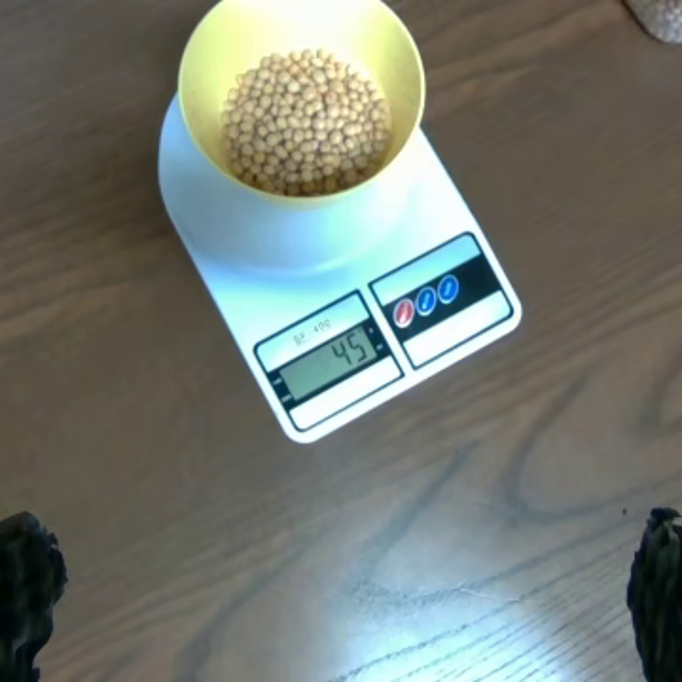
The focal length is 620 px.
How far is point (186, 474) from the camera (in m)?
0.346
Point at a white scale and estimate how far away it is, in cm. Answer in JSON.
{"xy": [349, 330], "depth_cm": 34.2}
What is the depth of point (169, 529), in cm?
34.1
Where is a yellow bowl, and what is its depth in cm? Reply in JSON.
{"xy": [226, 53], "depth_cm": 32.2}
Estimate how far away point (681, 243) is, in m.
0.376
